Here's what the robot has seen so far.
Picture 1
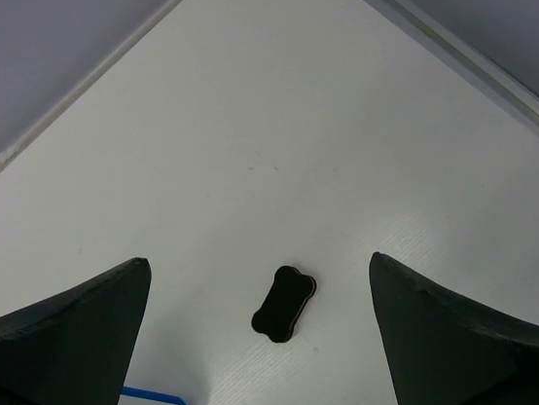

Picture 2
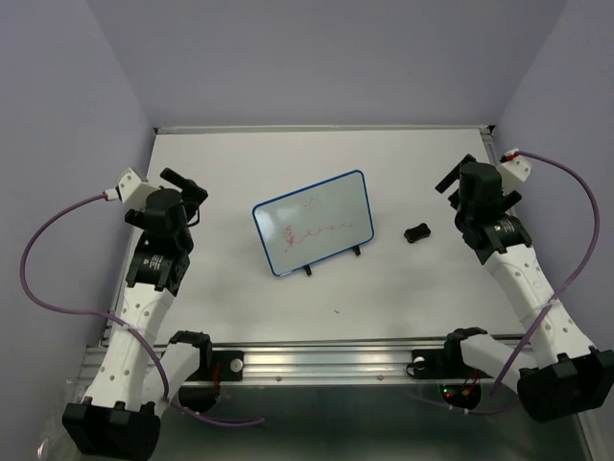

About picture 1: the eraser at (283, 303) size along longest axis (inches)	2.7
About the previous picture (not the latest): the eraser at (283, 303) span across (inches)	1.5
